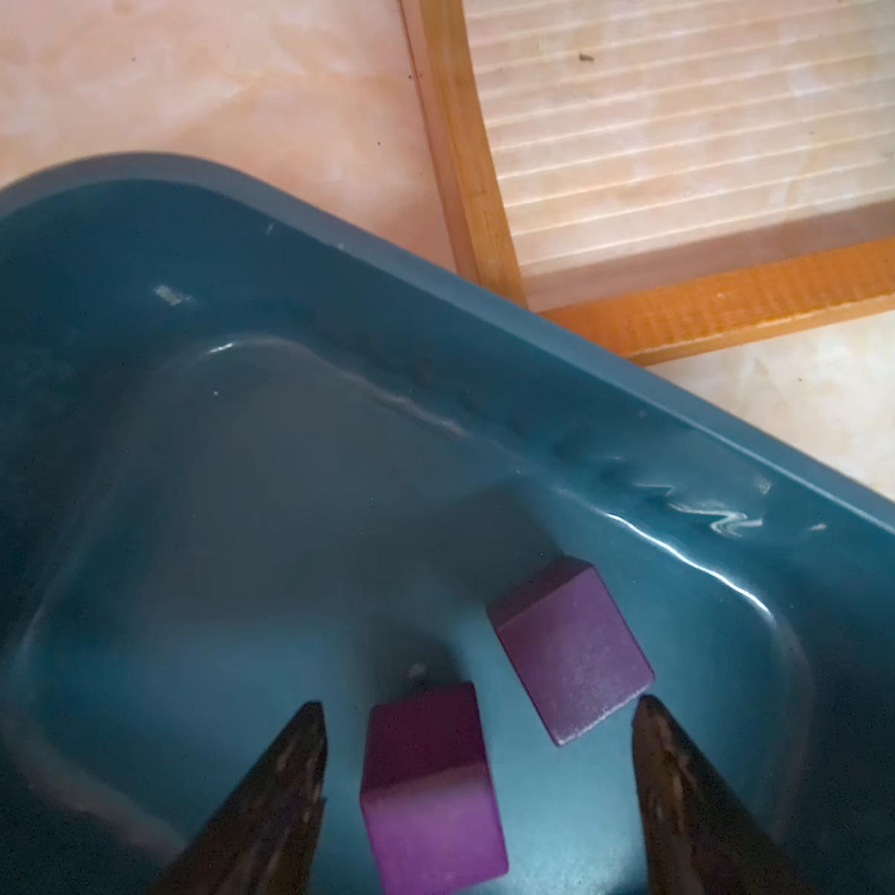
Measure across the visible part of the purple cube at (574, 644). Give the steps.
Real size: about 2.9 cm
Opposite edges: (518, 675), (622, 618)
Apparent size = sqrt((622 - 518)^2 + (675 - 618)^2) = 119 px
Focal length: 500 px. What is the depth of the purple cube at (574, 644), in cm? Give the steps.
Distance = focal length * real size / apparent size = 500 * 2.9 / 119 = 12.2 cm
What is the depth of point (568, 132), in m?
0.172
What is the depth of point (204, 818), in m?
0.141
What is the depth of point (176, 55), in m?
0.172
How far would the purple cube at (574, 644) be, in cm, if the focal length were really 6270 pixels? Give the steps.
Distance = focal length * real size / apparent size = 6270 * 2.9 / 119 = 152.8 cm
